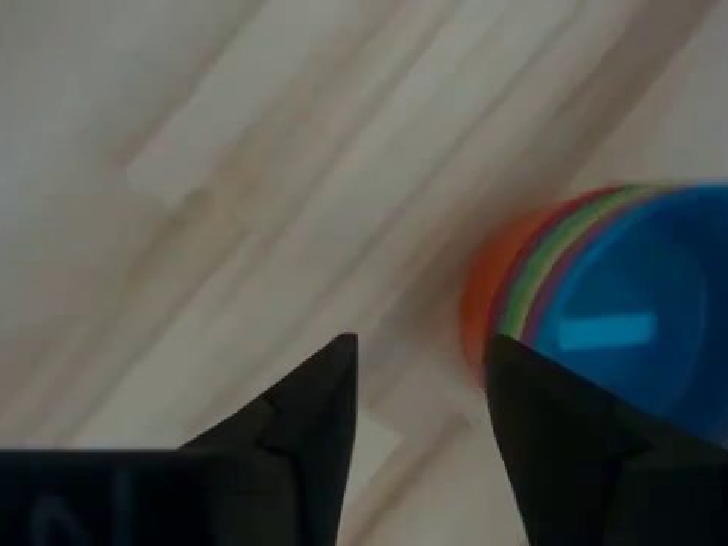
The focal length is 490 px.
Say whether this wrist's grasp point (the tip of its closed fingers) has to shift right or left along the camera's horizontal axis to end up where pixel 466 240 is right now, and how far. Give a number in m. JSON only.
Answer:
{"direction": "right", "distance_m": 0.031}

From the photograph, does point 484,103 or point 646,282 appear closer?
point 646,282

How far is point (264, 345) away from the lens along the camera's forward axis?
8.12 inches

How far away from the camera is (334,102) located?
19.7 centimetres

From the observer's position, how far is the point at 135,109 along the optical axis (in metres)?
0.183

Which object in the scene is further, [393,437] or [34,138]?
[393,437]

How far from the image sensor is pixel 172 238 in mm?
192

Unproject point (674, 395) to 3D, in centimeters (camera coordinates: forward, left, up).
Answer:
(19.3, -12.7, -5.0)

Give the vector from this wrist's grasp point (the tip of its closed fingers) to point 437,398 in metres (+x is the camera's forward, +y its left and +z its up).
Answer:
(0.118, -0.019, -0.038)

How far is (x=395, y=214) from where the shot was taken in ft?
0.687

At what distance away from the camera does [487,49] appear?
0.207m

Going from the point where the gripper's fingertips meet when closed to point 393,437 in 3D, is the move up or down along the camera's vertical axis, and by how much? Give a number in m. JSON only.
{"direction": "down", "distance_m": 0.056}

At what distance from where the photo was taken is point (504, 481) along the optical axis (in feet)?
0.795

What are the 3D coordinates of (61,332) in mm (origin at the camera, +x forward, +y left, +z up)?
(189, 114, -23)

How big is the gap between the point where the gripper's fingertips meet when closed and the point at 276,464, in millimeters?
59

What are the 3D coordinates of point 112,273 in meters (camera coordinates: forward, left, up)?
(0.190, 0.095, 0.000)

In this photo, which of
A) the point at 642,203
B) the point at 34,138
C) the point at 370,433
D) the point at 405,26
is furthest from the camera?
the point at 370,433

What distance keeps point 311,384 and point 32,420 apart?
0.168 meters

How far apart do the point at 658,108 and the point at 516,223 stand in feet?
0.318

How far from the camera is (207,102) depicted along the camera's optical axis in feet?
0.615

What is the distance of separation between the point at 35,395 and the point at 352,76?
0.174m

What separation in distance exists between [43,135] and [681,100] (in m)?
0.275

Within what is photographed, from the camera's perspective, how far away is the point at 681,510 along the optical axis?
47 millimetres

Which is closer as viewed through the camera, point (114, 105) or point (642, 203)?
point (642, 203)

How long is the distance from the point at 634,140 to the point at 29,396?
28.2 centimetres

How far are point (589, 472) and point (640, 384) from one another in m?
0.157

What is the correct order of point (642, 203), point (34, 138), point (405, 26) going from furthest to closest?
point (405, 26), point (34, 138), point (642, 203)
